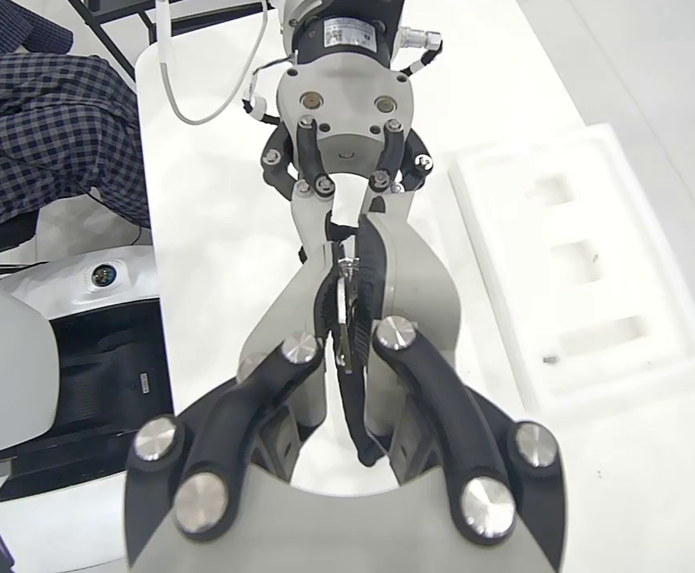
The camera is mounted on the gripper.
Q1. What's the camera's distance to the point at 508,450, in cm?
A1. Around 7.1 cm.

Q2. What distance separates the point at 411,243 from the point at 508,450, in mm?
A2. About 57 mm, straight-line.

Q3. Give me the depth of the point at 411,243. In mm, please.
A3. I'd say 107 mm.

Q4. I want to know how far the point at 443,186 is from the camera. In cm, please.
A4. It's about 48.1 cm away.

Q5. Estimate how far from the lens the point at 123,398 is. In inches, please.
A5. I'd say 30.7 in.

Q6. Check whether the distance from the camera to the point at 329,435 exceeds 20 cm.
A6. yes

